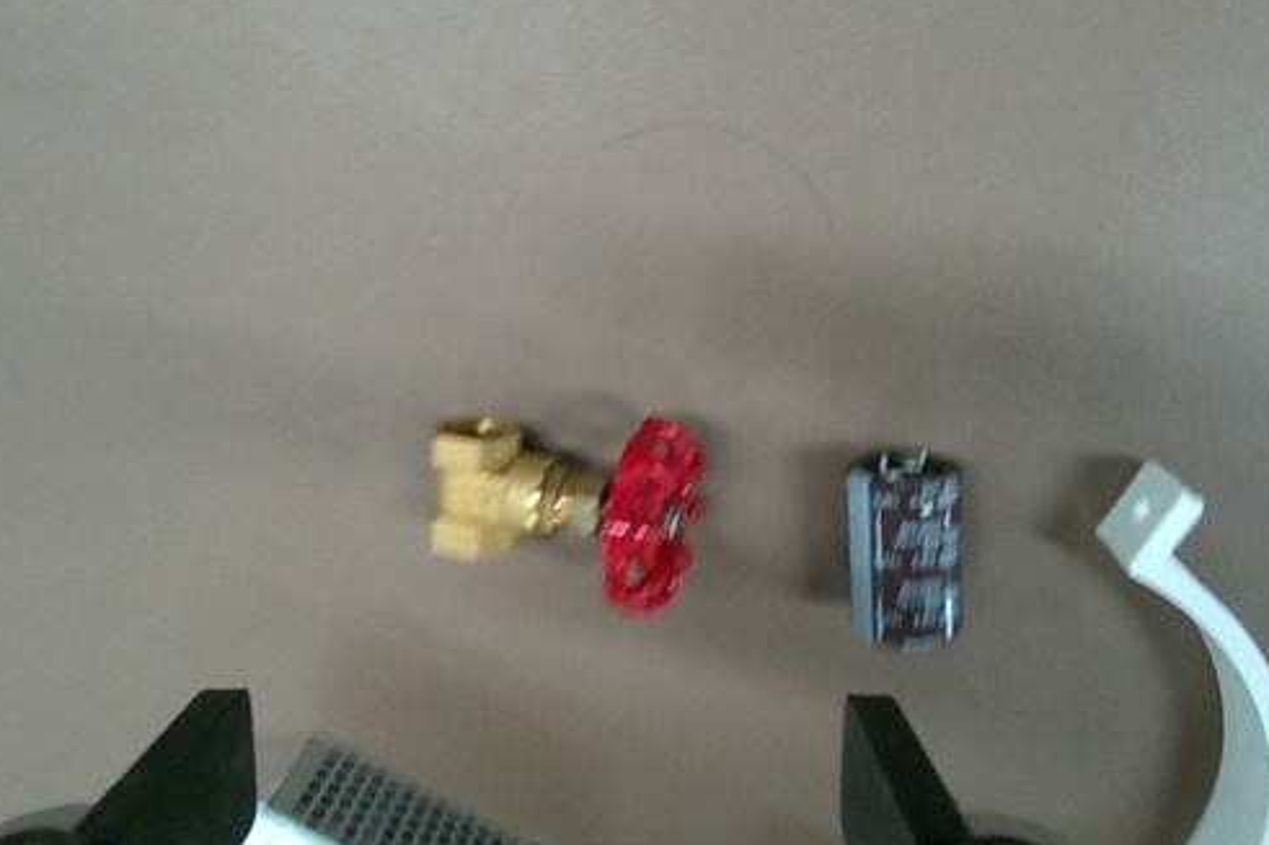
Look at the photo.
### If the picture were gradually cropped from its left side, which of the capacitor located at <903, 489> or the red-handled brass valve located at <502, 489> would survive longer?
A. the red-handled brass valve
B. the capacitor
B.

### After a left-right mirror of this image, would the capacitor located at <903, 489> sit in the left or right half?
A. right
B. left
B.

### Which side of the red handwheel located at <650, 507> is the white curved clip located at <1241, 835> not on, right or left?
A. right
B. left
B.

